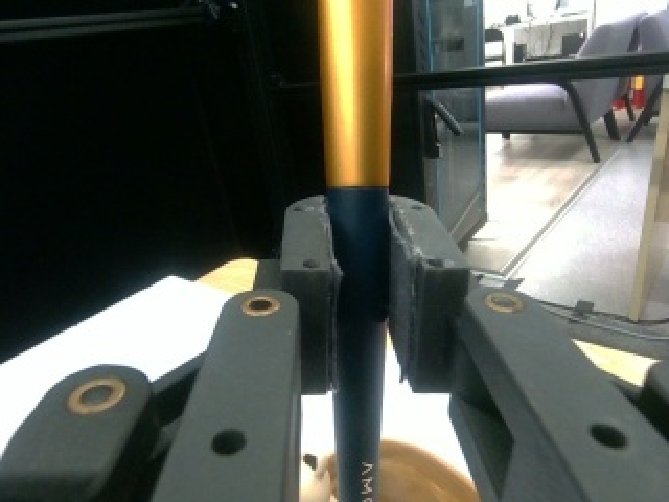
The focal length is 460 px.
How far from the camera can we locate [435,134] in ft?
4.70

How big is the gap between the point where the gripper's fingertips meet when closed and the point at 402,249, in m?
0.03

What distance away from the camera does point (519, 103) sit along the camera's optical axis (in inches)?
118.28

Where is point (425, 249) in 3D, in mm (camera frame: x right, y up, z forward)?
(16, 0, 79)

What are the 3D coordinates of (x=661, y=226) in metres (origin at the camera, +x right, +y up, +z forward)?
(0.983, 0.072, 1.381)

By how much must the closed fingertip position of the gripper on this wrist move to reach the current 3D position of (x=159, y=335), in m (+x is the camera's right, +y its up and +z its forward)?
(-0.175, -0.076, 0.323)

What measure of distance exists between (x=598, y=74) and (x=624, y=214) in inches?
59.67

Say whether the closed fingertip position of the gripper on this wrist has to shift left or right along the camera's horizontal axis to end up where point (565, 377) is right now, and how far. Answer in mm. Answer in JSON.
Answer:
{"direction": "right", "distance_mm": 23}

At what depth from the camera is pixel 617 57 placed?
0.84 m

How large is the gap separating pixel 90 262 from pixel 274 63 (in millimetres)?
731

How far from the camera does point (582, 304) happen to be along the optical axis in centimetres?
155.9

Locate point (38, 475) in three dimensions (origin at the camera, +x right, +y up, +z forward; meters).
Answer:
(-0.030, -0.023, 0.045)

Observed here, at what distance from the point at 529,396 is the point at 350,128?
5.2 cm

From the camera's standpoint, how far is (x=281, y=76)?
1.31m

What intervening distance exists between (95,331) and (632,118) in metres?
3.92

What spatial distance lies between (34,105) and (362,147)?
0.95m

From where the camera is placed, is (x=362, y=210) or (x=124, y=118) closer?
(x=362, y=210)

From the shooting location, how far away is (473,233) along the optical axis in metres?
2.08

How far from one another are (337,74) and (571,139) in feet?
12.62

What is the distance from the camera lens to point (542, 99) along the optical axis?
9.541 ft

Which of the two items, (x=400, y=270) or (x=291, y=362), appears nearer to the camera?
(x=291, y=362)

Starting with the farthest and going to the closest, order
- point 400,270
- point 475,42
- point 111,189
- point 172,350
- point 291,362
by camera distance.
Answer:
1. point 475,42
2. point 111,189
3. point 172,350
4. point 400,270
5. point 291,362

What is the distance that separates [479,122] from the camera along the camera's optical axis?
1890mm

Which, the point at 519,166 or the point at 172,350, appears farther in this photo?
the point at 519,166

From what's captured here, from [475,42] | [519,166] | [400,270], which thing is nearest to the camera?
[400,270]

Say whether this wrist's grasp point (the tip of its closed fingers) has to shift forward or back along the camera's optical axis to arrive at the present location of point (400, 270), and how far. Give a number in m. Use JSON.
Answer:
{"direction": "back", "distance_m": 0.026}

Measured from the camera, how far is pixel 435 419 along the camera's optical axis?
297mm
